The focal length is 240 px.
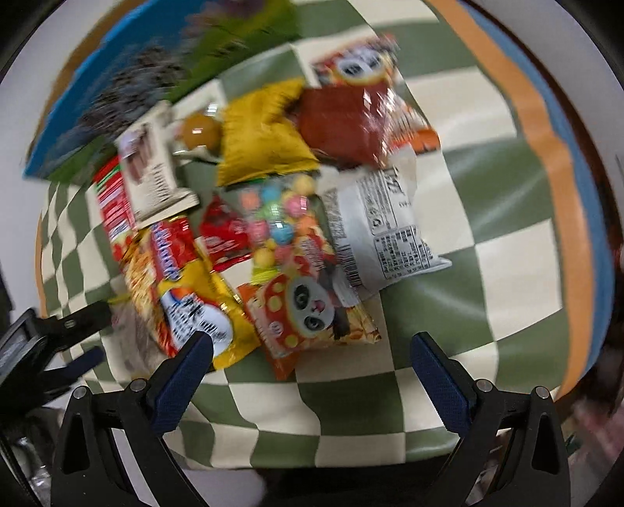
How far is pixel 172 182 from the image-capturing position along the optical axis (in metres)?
0.18

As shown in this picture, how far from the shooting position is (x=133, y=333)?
21.2 cm

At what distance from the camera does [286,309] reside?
6.15 inches

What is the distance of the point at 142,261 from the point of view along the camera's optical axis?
194 millimetres

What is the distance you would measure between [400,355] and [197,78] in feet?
0.96

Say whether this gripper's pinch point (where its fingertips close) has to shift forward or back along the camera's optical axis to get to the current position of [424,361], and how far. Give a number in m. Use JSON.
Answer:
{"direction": "back", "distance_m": 0.032}

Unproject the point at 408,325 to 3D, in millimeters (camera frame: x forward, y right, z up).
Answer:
(151, 65, -43)

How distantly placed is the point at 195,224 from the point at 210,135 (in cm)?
7.6

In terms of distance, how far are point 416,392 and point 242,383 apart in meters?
0.15

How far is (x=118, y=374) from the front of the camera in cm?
23.3

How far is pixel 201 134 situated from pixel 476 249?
223 millimetres

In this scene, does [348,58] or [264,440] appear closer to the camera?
[348,58]

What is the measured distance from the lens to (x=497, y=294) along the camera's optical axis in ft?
0.43

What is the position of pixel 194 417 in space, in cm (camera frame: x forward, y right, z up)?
(21.0, -13.2, -17.7)

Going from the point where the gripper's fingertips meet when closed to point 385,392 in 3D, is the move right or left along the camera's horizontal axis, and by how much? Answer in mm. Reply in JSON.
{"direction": "right", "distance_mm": 55}

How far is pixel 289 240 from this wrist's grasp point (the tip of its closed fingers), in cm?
5.9

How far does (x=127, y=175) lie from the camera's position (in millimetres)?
187

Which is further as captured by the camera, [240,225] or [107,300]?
[107,300]

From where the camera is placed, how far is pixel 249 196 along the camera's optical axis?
0.17m

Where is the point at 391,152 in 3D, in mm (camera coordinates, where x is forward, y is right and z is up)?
(138, 51, 69)

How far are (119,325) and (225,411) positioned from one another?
0.16 metres

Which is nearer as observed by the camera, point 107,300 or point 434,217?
point 434,217

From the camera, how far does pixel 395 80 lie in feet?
0.46

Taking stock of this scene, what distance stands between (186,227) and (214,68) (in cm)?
15.4

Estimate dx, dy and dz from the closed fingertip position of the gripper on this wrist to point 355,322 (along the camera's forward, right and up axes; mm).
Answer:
(20, 27, -2)
